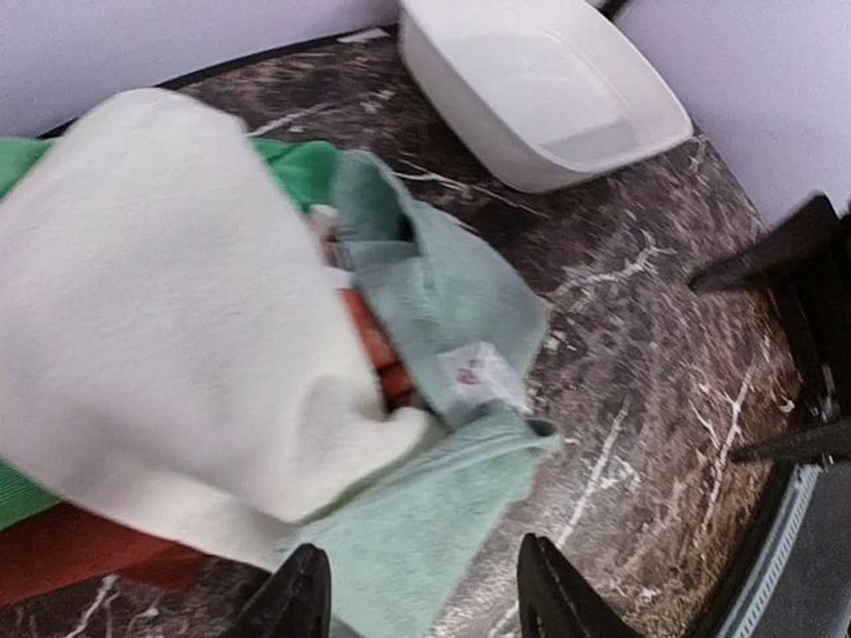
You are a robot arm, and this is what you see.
do the fingertips overshoot the cloth near <190, 395> when the gripper goes 0.081 m forward?
A. No B. Yes
Answer:
B
Tell me whether the white tag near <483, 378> is left or right of the cloth near <190, 395> in the image.
A. right B. left
Answer:
A
